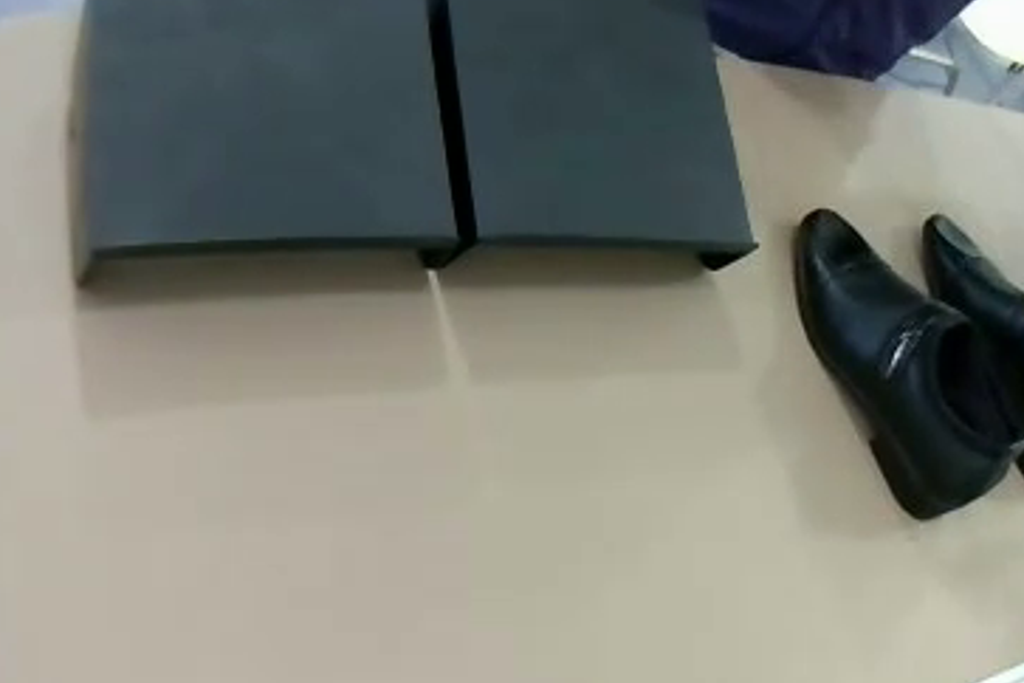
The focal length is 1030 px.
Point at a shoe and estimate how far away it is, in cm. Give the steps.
Pixel: (904, 354)
Endpoints: (842, 384), (963, 317)
Apparent size = √((963 − 842)² + (384 − 317)²) = 138 px
Real size ≈ 10.4 cm
Depth = focal length × real size ÷ apparent size = 1030 × 10.4 ÷ 138 = 77.6 cm
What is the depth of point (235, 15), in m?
0.527
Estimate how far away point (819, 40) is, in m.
0.932
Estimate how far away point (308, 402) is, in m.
0.563
